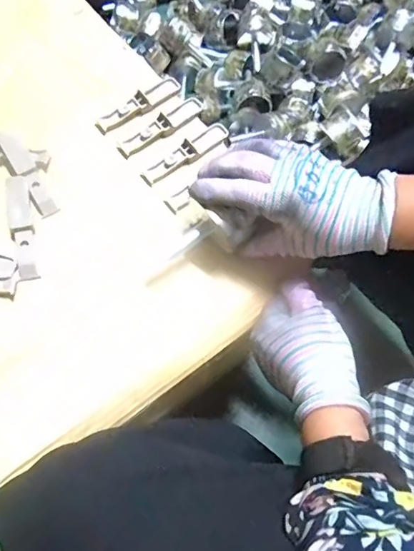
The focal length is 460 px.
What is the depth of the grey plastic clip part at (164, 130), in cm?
47.6
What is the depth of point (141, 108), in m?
0.486
